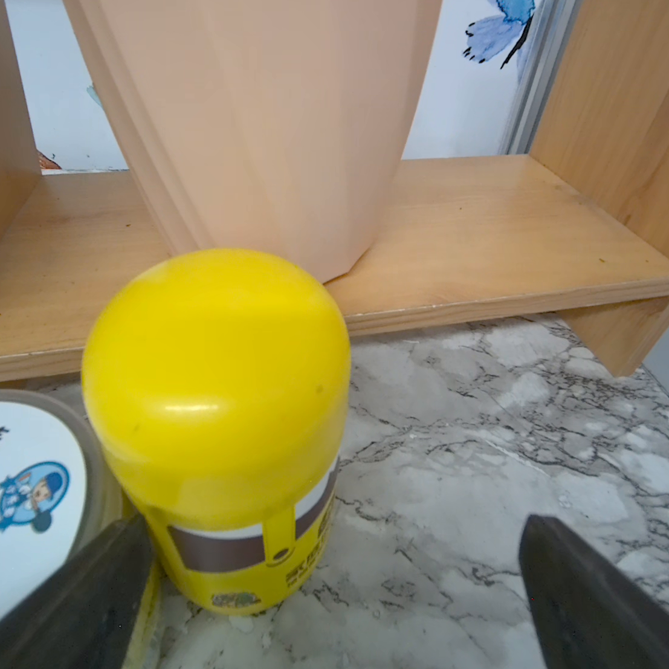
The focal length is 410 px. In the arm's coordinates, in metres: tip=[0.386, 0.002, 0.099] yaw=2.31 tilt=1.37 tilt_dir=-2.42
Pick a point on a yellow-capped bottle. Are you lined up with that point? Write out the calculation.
Yellow-capped bottle: at (217, 347)
Going straight down, the gripper lands at: (310, 663)
Gap right in the picture: about -0.028 m
Gap up in the picture: about 0.028 m
Picture right, in the arm's axes = (cos(yaw), sin(yaw)) = (cos(2.31), sin(2.31)) = (-0.674, 0.739)
Picture up, in the arm's axes = (-sin(yaw), cos(yaw)) = (-0.739, -0.674)
Move = gap right * picture right + gap up * picture up = -0.028 * (-0.674, 0.739) + 0.028 * (-0.739, -0.674) = (-0.002, -0.040) m
Target = tip + move = (0.386, 0.002) + (-0.002, -0.040) = (0.384, -0.038) m
Distance to move = sqrt((-0.002)^2 + (-0.040)^2) = 0.040 m
Lined up (within 0.02 m)? 0.040 >= 0.02, so no
